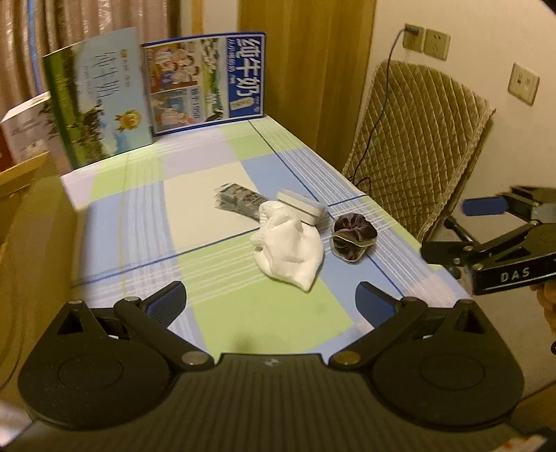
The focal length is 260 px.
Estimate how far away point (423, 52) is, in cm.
58.0
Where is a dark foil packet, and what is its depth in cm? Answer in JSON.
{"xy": [238, 199], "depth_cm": 35.9}
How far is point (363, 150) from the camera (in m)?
0.87
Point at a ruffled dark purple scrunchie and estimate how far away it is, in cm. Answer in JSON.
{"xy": [353, 240], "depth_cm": 29.4}
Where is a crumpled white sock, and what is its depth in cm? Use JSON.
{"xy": [289, 245], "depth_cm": 28.1}
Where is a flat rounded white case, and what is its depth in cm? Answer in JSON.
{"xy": [302, 204], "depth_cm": 31.5}
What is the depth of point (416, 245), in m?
0.34
